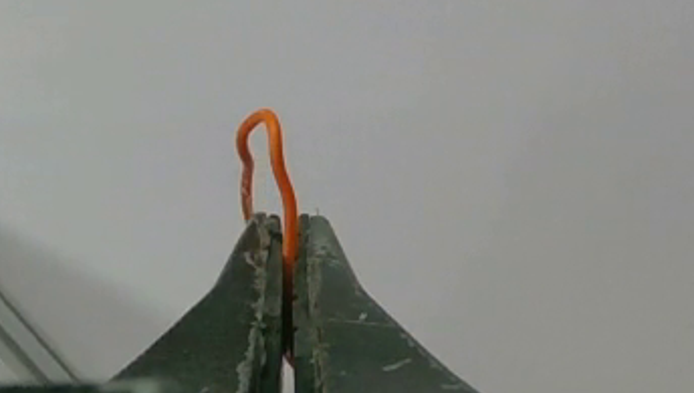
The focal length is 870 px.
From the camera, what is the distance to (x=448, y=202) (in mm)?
718

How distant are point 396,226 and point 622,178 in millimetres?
184

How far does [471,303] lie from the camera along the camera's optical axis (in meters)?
0.736

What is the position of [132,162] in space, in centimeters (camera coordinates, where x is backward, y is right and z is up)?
(-71.3, -17.9, 2.9)

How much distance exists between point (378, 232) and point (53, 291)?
0.281 m

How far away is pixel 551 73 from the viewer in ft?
2.276

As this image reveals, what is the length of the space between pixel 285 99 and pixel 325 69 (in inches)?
1.61

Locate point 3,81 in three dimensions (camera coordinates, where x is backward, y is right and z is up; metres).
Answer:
(-0.699, -0.285, 0.095)

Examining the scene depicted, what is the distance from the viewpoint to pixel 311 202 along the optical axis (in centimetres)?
72.4

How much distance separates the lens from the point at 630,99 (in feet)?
2.288

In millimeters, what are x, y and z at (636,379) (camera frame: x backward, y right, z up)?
(-747, 237, -149)

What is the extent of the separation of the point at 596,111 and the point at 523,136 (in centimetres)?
6.0

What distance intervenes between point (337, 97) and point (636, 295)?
0.955ft

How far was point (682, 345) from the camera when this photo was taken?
0.739m

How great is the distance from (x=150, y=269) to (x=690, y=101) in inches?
18.03

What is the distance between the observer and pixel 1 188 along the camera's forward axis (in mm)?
720

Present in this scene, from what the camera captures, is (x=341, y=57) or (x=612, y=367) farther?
(x=612, y=367)

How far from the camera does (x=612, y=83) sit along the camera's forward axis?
0.695 meters

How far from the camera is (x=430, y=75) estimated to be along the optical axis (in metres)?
0.695
